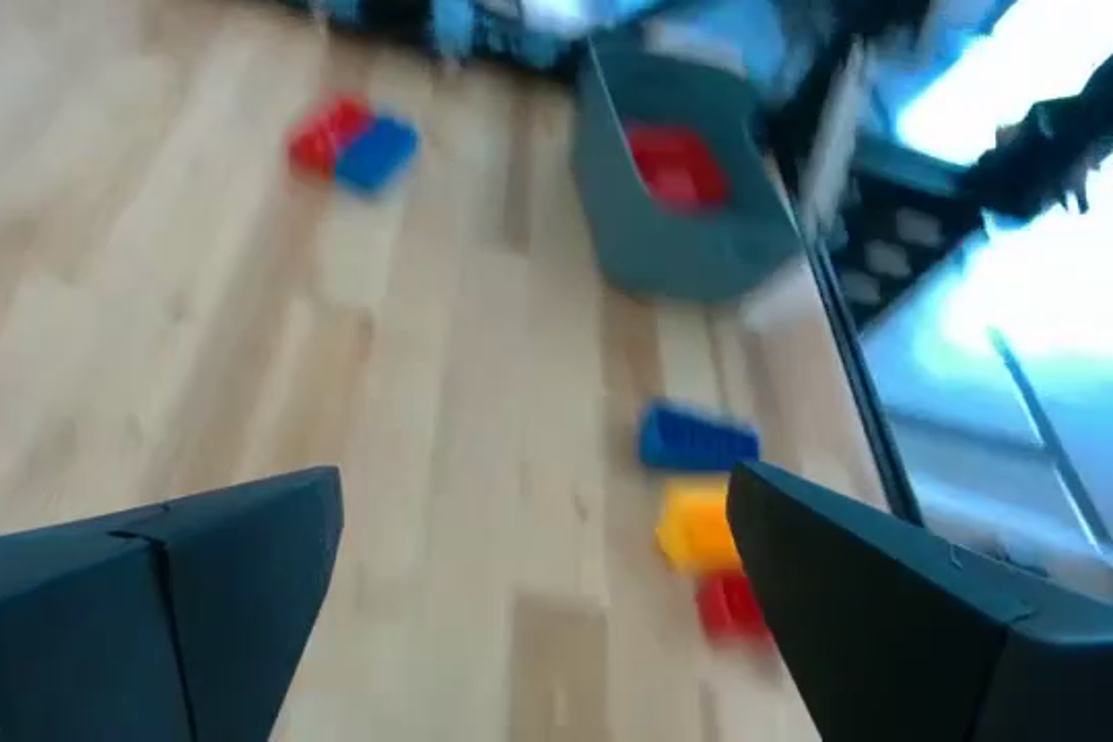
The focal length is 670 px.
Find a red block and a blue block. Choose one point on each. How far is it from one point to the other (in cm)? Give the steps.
Red block: at (336, 124), depth: about 43.6 cm
Blue block: at (378, 155), depth: about 43.2 cm
Offset in the image plane: about 3.5 cm
Depth offset = 43.6 - 43.2 = 0.4 cm
Straight-line distance = sqrt(offset in the image plane^2 + depth offset^2) = sqrt(3.5^2 + 0.4^2) = 3.5 cm
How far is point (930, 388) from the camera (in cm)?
180.1
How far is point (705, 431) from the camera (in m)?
0.358
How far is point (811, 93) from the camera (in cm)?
56.0
